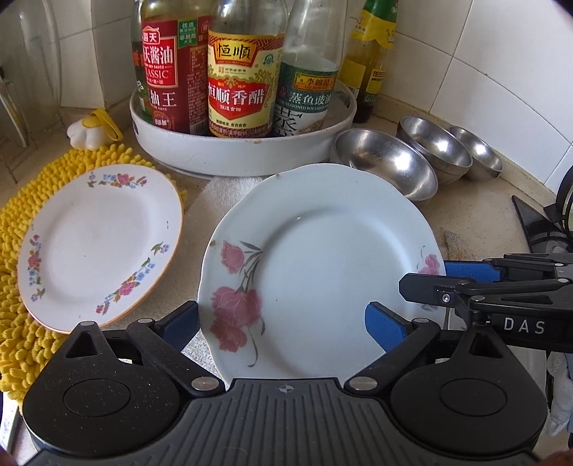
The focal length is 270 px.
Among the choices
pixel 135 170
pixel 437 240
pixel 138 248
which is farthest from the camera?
pixel 437 240

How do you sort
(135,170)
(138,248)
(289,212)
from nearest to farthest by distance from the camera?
(289,212) → (138,248) → (135,170)

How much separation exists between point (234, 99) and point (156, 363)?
0.664 feet

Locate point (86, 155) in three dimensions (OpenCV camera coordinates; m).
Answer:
(-0.243, -0.105, 0.243)

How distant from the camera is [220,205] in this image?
24.0 cm

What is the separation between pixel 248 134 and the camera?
23.1cm

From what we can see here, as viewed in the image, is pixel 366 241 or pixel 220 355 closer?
pixel 220 355

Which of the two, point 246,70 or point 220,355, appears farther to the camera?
point 246,70

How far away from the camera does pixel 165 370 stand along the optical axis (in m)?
0.064

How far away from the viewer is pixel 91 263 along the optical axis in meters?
0.176

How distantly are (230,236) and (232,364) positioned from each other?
7.2 centimetres

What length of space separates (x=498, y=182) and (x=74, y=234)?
0.646 m

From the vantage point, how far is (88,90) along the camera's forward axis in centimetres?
25.3

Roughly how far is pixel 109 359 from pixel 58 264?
18.1cm

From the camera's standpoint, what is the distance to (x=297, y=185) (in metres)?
0.162

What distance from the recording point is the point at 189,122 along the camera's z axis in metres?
0.225

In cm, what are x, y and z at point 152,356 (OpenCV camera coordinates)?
(-4.2, 3.6, 7.0)

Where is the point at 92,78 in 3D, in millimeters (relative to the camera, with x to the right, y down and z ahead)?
(-262, -220, 237)

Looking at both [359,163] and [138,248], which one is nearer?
[138,248]

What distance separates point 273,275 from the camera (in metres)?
0.159

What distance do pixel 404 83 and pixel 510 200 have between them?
0.289 meters

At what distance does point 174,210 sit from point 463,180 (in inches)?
16.34

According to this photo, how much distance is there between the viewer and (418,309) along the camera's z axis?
156 millimetres
